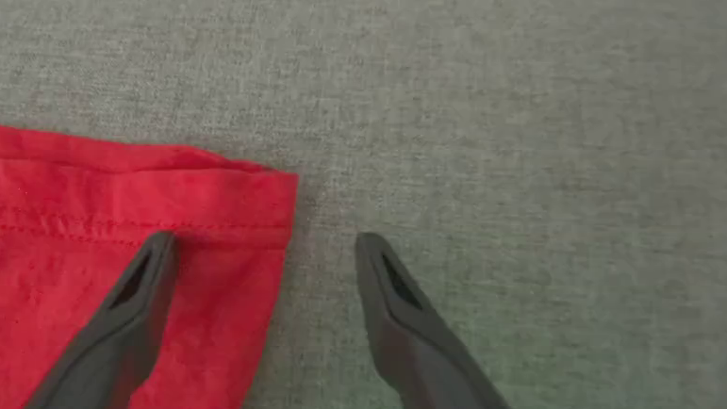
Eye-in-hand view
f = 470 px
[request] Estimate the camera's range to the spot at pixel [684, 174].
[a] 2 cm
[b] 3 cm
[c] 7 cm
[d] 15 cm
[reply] [d] 15 cm
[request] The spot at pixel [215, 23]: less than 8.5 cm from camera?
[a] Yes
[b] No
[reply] [b] No
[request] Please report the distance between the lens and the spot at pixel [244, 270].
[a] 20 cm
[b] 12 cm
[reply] [b] 12 cm
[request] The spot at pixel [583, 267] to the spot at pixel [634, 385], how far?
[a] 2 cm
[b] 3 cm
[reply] [b] 3 cm
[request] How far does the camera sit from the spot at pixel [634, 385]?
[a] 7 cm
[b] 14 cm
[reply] [b] 14 cm
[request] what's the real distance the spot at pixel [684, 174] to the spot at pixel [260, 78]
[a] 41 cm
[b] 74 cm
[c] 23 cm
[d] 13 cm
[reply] [d] 13 cm
